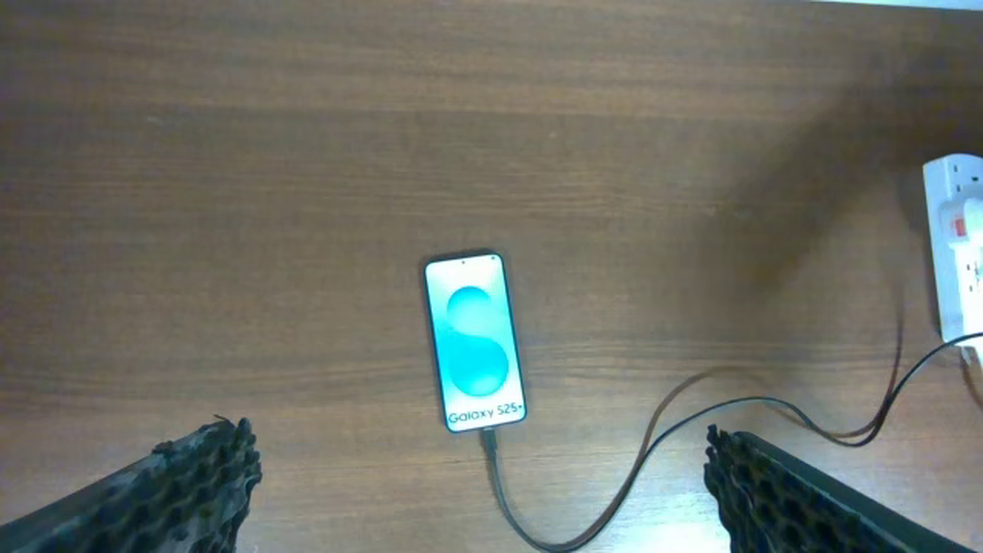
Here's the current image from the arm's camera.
Input: Advance the TCP 20 inches along its approach direction: would it remain short of the phone?
Output: no
Input: Is the tool tip left of the phone?
Output: no
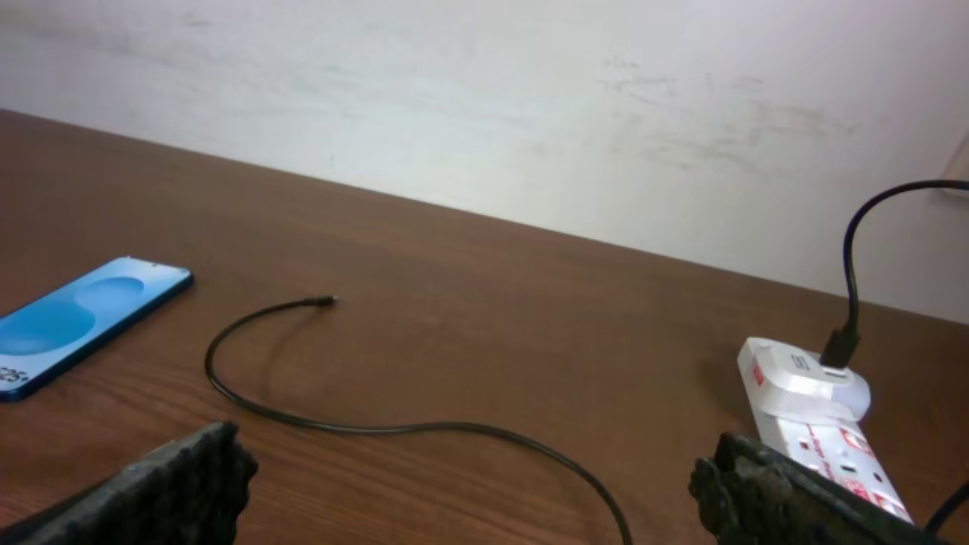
Input: Advance the TCP 20 inches along its approach direction: would it remain short of the phone?
Output: no
Input: Is the tool tip left of the phone?
Output: no
